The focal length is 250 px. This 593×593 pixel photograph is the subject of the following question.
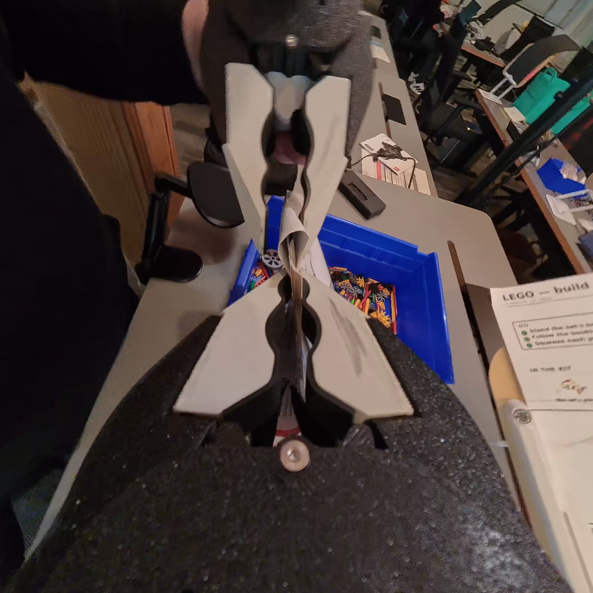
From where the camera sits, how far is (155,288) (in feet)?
1.194

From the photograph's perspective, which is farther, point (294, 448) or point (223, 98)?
point (223, 98)

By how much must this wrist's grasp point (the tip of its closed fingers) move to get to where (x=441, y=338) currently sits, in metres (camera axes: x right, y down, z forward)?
(0.197, 0.072, 0.186)

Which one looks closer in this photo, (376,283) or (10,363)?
(10,363)

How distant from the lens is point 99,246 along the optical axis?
260mm

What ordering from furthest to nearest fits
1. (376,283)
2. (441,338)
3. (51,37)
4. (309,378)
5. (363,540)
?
1. (376,283)
2. (441,338)
3. (51,37)
4. (309,378)
5. (363,540)

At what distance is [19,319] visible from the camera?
18.2cm

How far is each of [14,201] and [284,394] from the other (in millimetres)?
229

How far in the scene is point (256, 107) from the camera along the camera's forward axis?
13.7cm

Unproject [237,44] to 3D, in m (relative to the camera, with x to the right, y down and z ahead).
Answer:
(-0.031, -0.133, 0.132)

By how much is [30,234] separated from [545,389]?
1.475 feet

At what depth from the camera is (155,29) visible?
0.207m

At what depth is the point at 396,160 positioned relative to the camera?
0.964 m

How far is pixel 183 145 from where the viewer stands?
191.4 cm

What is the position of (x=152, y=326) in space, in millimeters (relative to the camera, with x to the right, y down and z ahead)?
(-196, 41, 339)

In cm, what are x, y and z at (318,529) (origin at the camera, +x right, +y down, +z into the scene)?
(0.4, 3.9, 4.2)

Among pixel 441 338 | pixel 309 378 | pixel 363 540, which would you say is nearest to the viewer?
pixel 363 540

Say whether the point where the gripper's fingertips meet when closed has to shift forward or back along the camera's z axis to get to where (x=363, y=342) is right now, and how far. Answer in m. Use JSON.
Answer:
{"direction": "back", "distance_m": 0.068}

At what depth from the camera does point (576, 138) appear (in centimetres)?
221.3

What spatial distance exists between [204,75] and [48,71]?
223 millimetres

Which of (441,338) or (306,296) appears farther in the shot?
(441,338)

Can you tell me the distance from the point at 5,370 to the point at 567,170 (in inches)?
105.48

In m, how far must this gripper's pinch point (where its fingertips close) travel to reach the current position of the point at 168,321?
0.269

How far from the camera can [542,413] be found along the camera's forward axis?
0.223 m

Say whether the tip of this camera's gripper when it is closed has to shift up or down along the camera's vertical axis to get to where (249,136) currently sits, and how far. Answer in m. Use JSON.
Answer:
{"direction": "up", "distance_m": 0.074}

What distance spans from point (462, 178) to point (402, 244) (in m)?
3.267

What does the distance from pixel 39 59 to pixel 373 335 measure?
0.362m
